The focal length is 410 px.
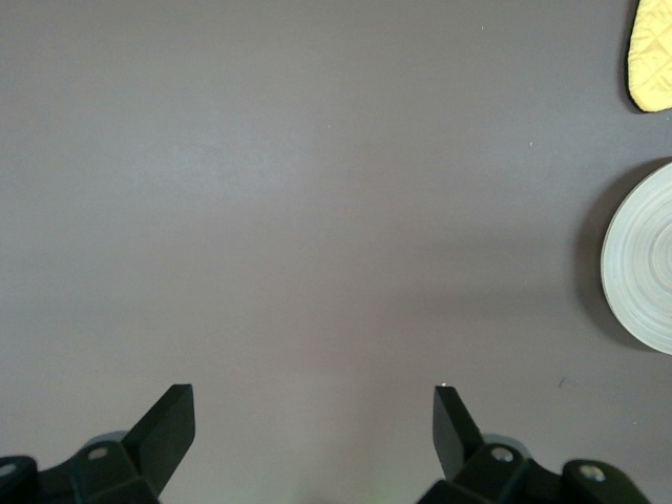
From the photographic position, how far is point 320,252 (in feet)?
2.057

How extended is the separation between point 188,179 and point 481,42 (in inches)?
18.65

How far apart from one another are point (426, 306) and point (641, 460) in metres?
0.437

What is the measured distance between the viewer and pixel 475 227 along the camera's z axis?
2.013 feet

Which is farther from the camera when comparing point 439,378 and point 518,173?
point 439,378

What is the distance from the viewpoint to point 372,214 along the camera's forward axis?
61.6 cm

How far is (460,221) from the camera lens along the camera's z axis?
613 mm

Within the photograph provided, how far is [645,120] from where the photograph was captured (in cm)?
58.3

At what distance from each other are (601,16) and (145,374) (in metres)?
0.875

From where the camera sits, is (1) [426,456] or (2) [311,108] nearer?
(2) [311,108]

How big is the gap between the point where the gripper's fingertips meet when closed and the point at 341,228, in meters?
0.468

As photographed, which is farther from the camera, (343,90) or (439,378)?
(439,378)

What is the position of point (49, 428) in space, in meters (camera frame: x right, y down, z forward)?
(-0.495, 0.295, 0.690)

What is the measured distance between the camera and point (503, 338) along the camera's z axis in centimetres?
63.7

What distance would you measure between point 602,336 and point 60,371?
2.889ft

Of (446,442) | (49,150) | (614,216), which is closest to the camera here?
(446,442)

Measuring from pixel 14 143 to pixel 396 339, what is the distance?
26.22 inches

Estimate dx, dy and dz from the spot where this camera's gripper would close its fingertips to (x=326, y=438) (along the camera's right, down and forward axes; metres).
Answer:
(-0.012, 0.239, 0.508)

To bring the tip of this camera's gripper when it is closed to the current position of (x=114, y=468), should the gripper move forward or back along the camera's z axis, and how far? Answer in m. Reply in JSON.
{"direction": "back", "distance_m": 0.065}

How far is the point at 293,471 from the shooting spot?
0.684m

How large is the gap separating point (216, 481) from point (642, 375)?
71.8 cm

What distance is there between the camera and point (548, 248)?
614 mm

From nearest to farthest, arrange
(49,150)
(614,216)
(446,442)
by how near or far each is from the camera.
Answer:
(446,442) < (614,216) < (49,150)

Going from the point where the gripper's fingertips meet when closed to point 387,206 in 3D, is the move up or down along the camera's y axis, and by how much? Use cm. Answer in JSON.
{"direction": "up", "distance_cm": 13.8}

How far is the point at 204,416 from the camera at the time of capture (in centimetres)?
67.5

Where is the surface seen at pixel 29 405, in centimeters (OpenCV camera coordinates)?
(-52.5, 25.3, 68.5)

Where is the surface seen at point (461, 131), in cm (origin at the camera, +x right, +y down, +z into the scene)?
(17.9, -18.3, 59.4)
